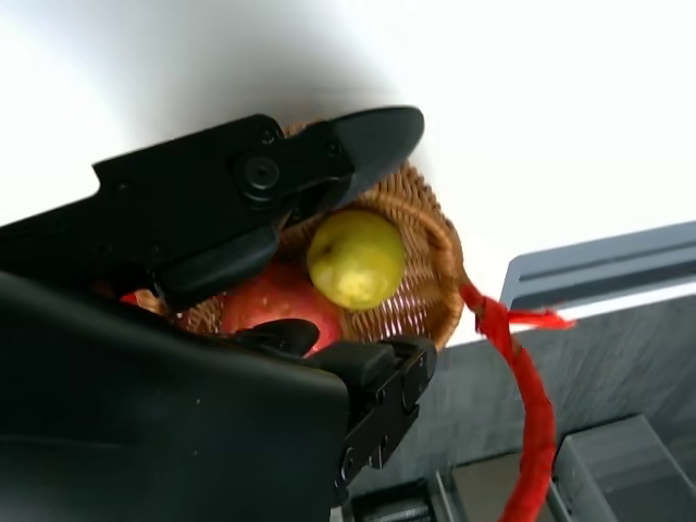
Need to know if point (x=430, y=111) is further from the camera than point (x=194, y=266). Write 1 for yes and 0 for no.
Answer: 1
Need to know if point (x=223, y=234) is further from the camera than point (x=649, y=38). Write 1 for yes and 0 for no.
Answer: 0
Need to know if point (x=486, y=25) is further from the camera than point (x=52, y=268). Write 1 for yes and 0 for no.
Answer: 1
What distance is point (x=551, y=17) from the camera at? (Unit: millimetres)
Answer: I'd estimate 240 mm.
Can you estimate how far point (x=223, y=234) is from point (x=430, y=111)? (Unit: millimetres)
Answer: My estimate is 225 mm.
